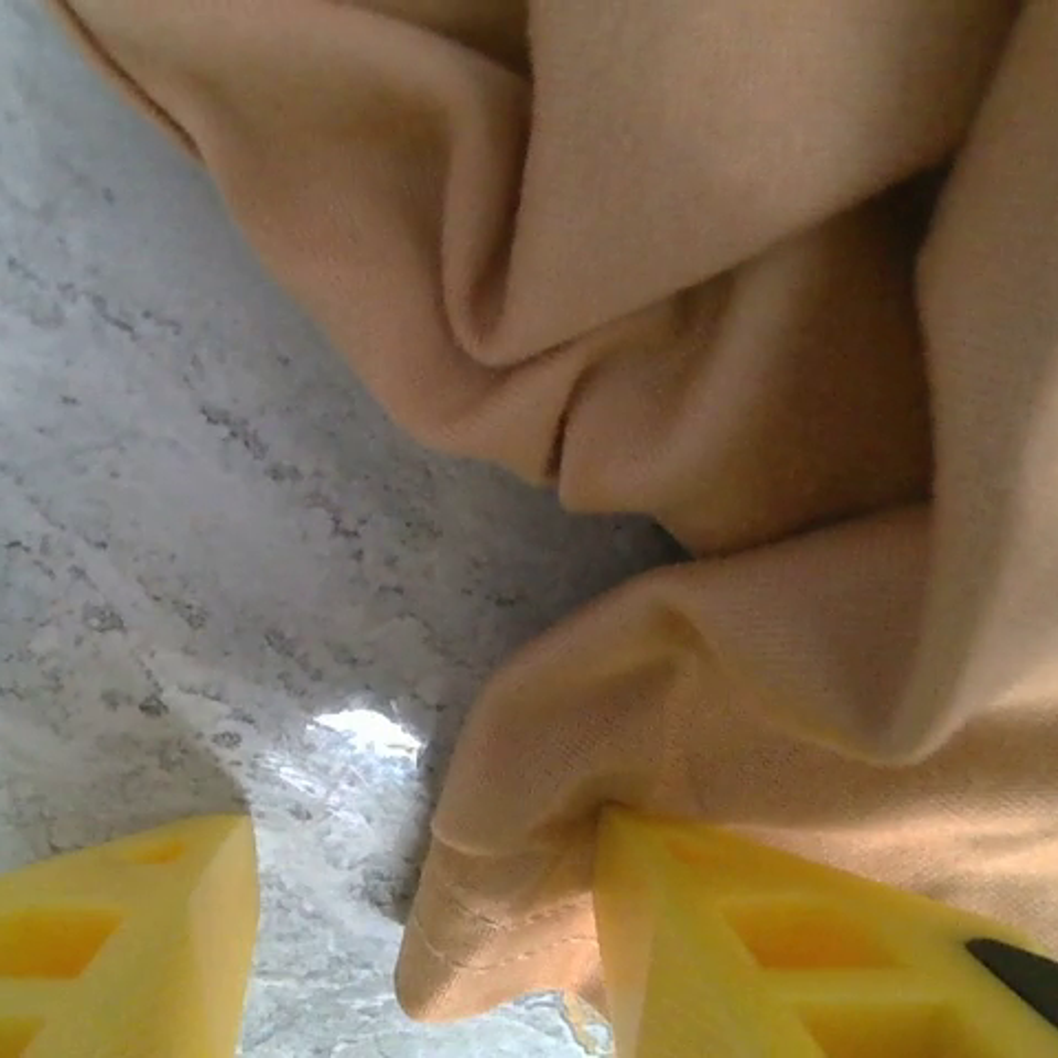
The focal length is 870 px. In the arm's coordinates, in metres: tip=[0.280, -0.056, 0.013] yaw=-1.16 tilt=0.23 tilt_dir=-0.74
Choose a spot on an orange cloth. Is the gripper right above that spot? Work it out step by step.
Orange cloth: at (737, 270)
Spot straight below the gripper: (424, 855)
Offset right in the picture: about 0.021 m
Offset up in the picture: about 0.062 m
Picture right, in the arm's axes = (cos(yaw), sin(yaw)) = (cos(-1.16), sin(-1.16)) = (0.399, -0.917)
Picture up, in the arm's axes = (-sin(yaw), cos(yaw)) = (0.917, 0.399)
Move = offset right * picture right + offset up * picture up = 0.021 * (0.399, -0.917) + 0.062 * (0.917, 0.399) = (0.065, 0.005) m
Goal = tip + move = (0.280, -0.056) + (0.065, 0.005) = (0.345, -0.051) m
Distance to move = sqrt(0.065^2 + 0.005^2) = 0.065 m
Lined up (within 0.02 m)? 0.065 >= 0.02, so no
